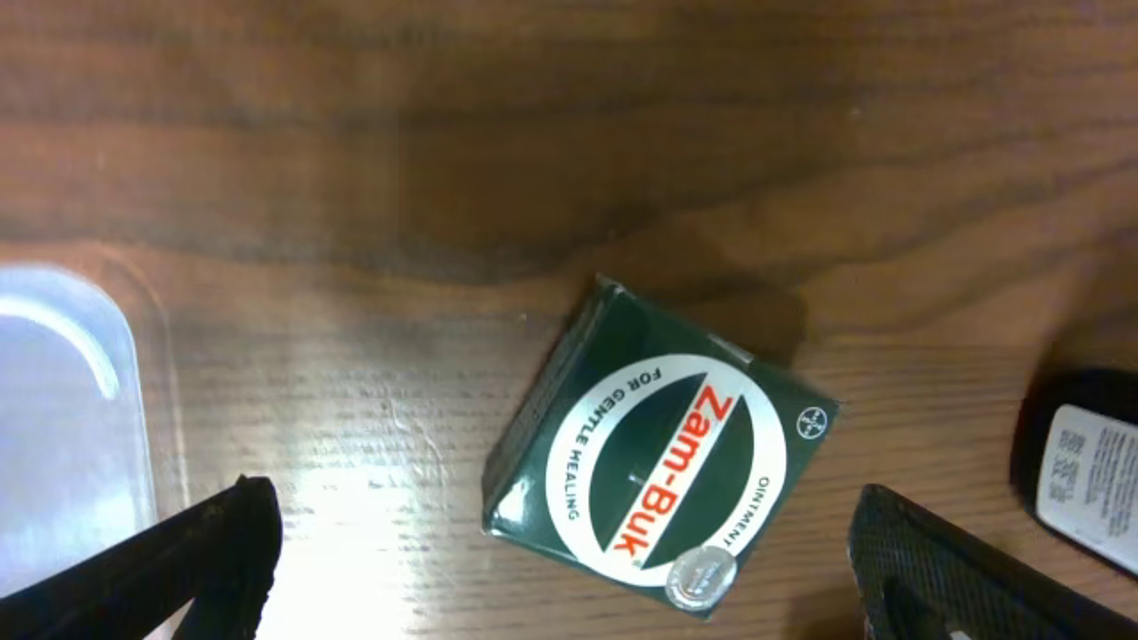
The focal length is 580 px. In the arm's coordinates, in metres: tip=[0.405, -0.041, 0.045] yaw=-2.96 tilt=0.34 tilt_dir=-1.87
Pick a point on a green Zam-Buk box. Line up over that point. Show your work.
Green Zam-Buk box: at (658, 436)
Where the gripper would land: (541, 461)
Gap right in the picture ≈ 0.025 m
Gap up in the picture ≈ 0.005 m
Picture right, in the arm's axes = (cos(yaw), sin(yaw)) = (cos(-2.96), sin(-2.96)) = (-0.984, -0.181)
Picture up, in the arm's axes = (-sin(yaw), cos(yaw)) = (0.181, -0.984)
Move = gap right × picture right + gap up × picture up = 0.025 × (-0.984, -0.181) + 0.005 × (0.181, -0.984) = (-0.024, -0.009) m
Target = tip + move = (0.405, -0.041) + (-0.024, -0.009) = (0.381, -0.050) m
Distance to move = √((-0.024)² + (-0.009)²) = 0.026 m
Lined up already (within 0.02 m)? 0.026 ≥ 0.02, so no
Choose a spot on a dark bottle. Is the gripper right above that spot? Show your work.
Dark bottle: at (1080, 466)
Where the gripper would land: (541, 461)
Gap right in the picture ≈ 0.145 m
Gap up in the picture ≈ -0.012 m
Picture right, in the arm's axes = (cos(yaw), sin(yaw)) = (cos(-2.96), sin(-2.96)) = (-0.984, -0.181)
Picture up, in the arm's axes = (-sin(yaw), cos(yaw)) = (0.181, -0.984)
Move = gap right × picture right + gap up × picture up = 0.145 × (-0.984, -0.181) + (-0.012) × (0.181, -0.984) = (-0.145, -0.014) m
Target = tip + move = (0.405, -0.041) + (-0.145, -0.014) = (0.260, -0.055) m
Distance to move = √((-0.145)² + (-0.014)²) = 0.146 m
Lined up (within 0.02 m)? 0.146 ≥ 0.02, so no
